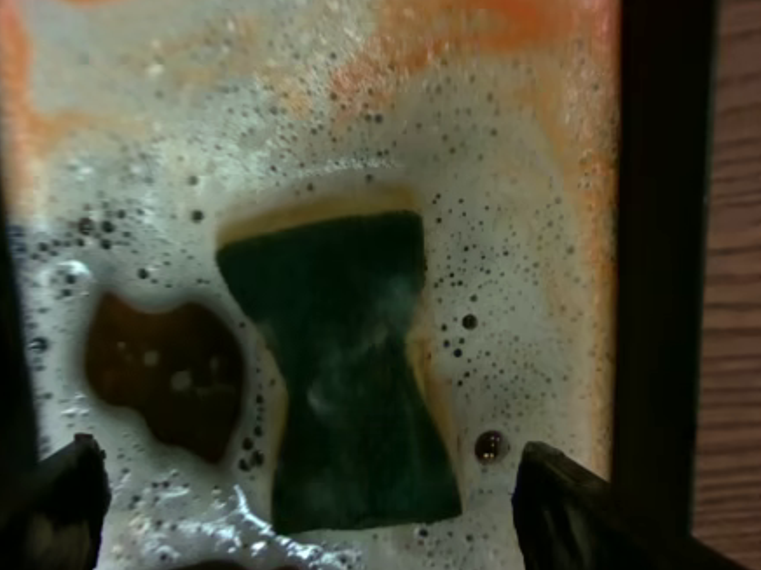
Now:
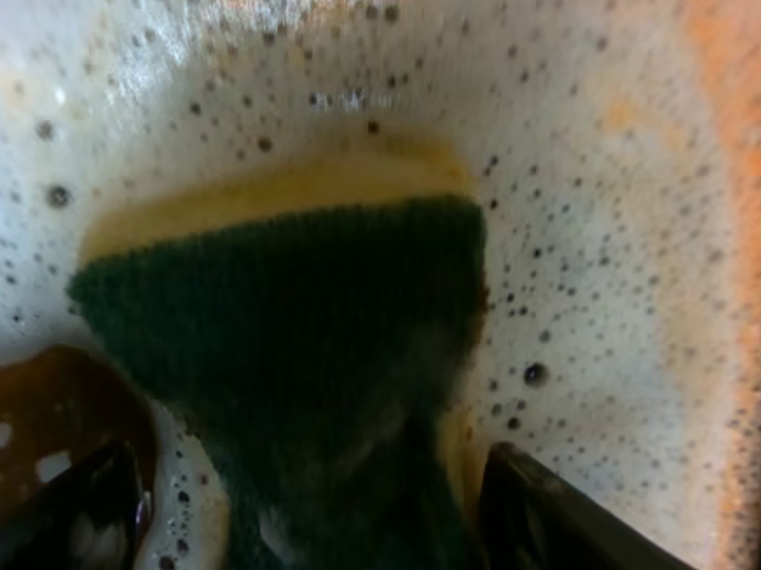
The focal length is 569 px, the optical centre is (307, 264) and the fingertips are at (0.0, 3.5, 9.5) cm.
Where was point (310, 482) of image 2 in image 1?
[335, 363]
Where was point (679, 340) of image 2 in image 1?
[554, 301]
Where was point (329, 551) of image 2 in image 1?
[345, 406]
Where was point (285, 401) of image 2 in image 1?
[321, 318]
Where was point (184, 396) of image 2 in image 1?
[268, 317]
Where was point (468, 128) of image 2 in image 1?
[422, 178]
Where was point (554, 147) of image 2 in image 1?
[471, 188]
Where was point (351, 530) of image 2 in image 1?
[357, 394]
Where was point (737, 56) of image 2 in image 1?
[568, 139]
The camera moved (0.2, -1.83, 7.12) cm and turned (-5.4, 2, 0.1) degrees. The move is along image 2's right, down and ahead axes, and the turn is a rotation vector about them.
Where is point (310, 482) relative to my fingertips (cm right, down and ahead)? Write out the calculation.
Match in image 1: (335, 363)
Lens distortion: small
Without the rotation = (335, 363) rotated by (5.4, -2, -0.1) degrees = (315, 308)
Shift in y = 308 − 482 = -174 px
Pixels from centre = 308 − 264 = 44 px
Depth = (focal length × move down − pixels from centre × move ahead) ÷ shift = (569 × (-1.83) − 44 × 7.12) ÷ (-174) = (-1041.27 − 313.28) ÷ (-174) = -1354.55 ÷ (-174) = 7.8 cm
Right of the camera = (x − centre x) × depth ÷ focal length = (310 − 307) × 7.8 ÷ 569 = 0.0 cm
Down from the camera = (y − centre y) × depth ÷ focal length = (482 − 264) × 7.8 ÷ 569 = 3.0 cm
Offset = (right, down, depth) − fingertips = (0.0, 3.0, 7.8) − (0.0, 3.5, 9.5) = (0.0, -0.5, -1.7) cm
Would the fingertips close on that exact spot? maybe
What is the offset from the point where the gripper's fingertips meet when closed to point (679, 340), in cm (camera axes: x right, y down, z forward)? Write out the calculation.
Match in image 1: (554, 301)
Lens distortion: small
Without the rotation = (554, 301) rotated by (5.4, -2, -0.1) degrees = (530, 247)
Shift in x = 530 − 679 = -149 px
Pixels from centre = 530 − 307 = 223 px
Depth = (focal length × move right − pixels from centre × move ahead) ÷ shift = (569 × 0.2 − 223 × 7.12) ÷ (-149) = (113.8 − 1587.76) ÷ (-149) = -1473.96 ÷ (-149) = 9.9 cm
Right of the camera = (x − centre x) × depth ÷ focal length = (679 − 307) × 9.9 ÷ 569 = 6.5 cm
Down from the camera = (y − centre y) × depth ÷ focal length = (340 − 264) × 9.9 ÷ 569 = 1.3 cm
Offset = (right, down, depth) − fingertips = (6.5, 1.3, 9.9) − (0.0, 3.5, 9.5) = (6.5, -2.2, 0.4) cm
Would the fingertips close on that exact spot? no
